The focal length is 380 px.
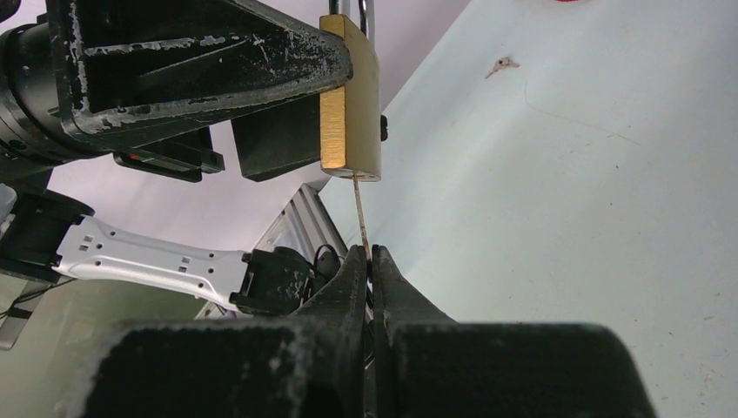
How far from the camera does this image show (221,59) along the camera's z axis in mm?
119

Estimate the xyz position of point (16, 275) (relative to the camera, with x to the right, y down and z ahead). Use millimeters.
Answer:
(-361, 66, 377)

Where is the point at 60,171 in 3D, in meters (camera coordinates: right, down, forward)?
(-0.499, -0.063, 0.593)

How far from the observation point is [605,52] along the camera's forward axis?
39.6 cm

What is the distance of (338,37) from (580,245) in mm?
305

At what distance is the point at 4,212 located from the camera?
35.5 cm

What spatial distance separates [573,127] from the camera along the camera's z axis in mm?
386

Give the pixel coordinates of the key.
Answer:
(359, 209)

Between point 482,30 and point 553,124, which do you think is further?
point 482,30

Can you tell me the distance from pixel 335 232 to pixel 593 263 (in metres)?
0.38

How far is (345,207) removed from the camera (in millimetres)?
621

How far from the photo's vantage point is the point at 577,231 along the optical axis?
1.115ft

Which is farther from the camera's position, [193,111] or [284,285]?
[284,285]

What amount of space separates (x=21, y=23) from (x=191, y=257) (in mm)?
378

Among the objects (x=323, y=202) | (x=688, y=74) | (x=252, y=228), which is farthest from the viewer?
(x=252, y=228)

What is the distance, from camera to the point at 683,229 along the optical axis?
0.28 meters

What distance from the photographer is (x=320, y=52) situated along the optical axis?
0.375 ft

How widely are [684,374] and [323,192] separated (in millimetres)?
548
